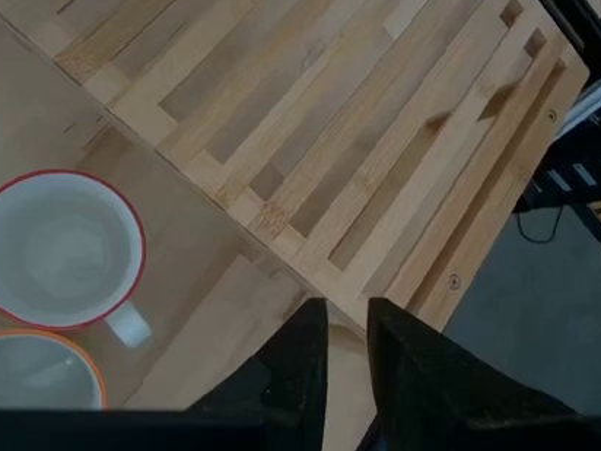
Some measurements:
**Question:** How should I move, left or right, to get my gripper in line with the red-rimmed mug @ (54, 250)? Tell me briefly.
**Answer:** That's left.

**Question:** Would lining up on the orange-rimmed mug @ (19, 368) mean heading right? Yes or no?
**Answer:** no

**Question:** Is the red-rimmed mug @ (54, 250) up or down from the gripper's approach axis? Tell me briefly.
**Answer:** It's down.

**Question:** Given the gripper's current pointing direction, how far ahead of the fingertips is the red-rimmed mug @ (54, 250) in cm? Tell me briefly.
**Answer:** About 20.5 centimeters along the axis.

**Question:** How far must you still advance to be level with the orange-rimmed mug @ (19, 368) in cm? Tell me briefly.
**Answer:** The orange-rimmed mug @ (19, 368): 17.3 centimeters.

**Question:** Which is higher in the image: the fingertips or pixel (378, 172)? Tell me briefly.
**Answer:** Pixel (378, 172) is higher in the image.

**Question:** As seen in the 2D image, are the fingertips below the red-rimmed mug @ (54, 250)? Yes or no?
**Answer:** Yes.

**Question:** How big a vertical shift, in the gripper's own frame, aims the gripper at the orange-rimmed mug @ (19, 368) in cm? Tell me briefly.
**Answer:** About 13.6 centimeters down.

